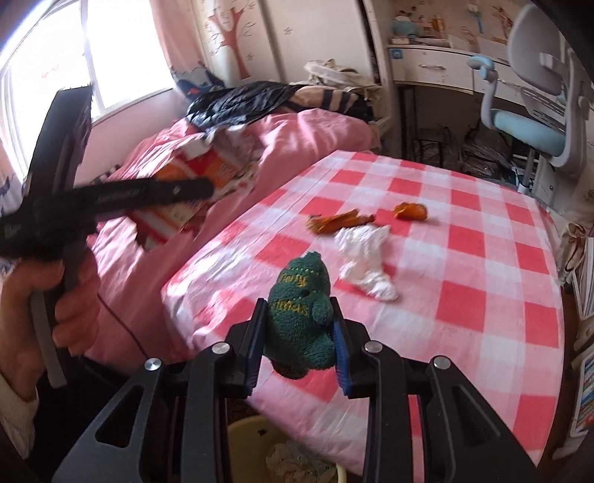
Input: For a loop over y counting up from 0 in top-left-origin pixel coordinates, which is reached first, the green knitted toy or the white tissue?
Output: The white tissue
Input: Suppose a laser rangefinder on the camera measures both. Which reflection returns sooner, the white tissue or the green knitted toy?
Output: The green knitted toy
